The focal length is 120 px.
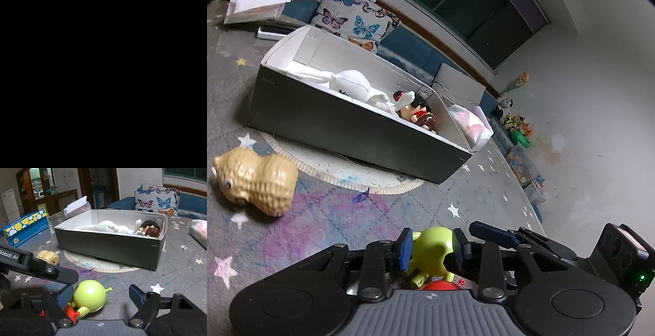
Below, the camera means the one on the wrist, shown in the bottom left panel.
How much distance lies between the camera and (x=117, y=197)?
2.113 m

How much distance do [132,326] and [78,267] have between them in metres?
0.237

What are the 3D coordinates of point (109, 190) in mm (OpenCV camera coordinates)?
(189, -1954, 3566)

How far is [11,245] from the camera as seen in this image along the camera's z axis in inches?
16.26

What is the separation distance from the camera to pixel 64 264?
29.3 centimetres

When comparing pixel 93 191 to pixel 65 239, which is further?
pixel 93 191

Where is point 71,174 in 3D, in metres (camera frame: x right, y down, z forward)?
(-0.708, -1.721, 2.265)

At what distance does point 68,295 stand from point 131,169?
219.9 centimetres

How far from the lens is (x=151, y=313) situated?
62 mm

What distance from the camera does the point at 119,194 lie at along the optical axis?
2061 mm

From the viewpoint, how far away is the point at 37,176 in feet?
11.117

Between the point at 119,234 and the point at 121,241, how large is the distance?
0.64 inches

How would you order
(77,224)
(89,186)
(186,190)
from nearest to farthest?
(77,224) < (186,190) < (89,186)

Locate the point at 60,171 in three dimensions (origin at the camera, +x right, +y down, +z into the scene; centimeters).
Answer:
(-101.3, -191.9, 232.3)

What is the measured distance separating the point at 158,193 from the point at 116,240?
1579 mm

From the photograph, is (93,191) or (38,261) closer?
(38,261)

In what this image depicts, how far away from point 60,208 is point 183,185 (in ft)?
9.417

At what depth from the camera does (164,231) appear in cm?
23.0

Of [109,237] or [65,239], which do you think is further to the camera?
[65,239]

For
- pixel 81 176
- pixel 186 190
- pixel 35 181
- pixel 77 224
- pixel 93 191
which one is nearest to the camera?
pixel 77 224

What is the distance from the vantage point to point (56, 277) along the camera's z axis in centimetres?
13.9

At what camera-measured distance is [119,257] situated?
26.2cm

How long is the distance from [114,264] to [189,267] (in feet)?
0.584
